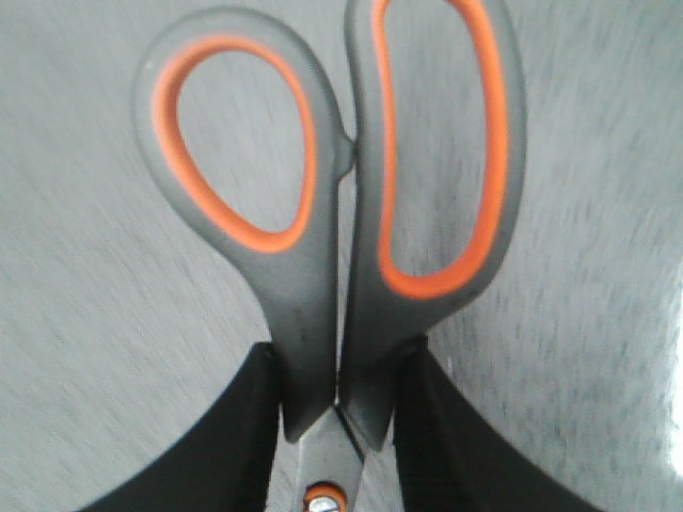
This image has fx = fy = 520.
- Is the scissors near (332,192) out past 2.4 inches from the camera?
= yep
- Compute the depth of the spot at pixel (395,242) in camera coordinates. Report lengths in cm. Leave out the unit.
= 26.7
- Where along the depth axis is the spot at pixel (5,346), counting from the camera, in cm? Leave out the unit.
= 36.8
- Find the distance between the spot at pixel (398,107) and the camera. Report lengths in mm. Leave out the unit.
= 279
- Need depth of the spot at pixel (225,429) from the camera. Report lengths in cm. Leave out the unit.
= 7.9
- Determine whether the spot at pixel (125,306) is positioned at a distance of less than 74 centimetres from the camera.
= yep
